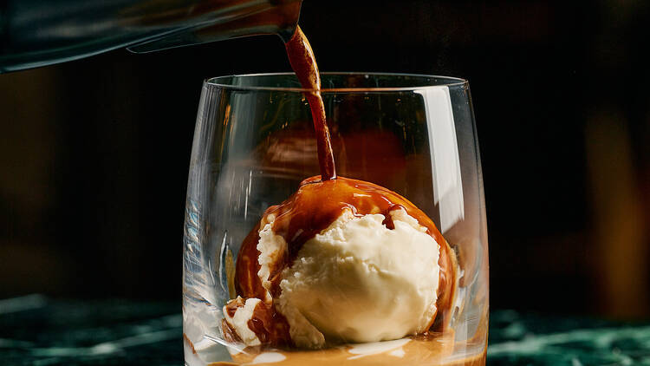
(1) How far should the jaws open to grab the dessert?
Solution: 2.3in
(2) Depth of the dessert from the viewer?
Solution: 12.5in
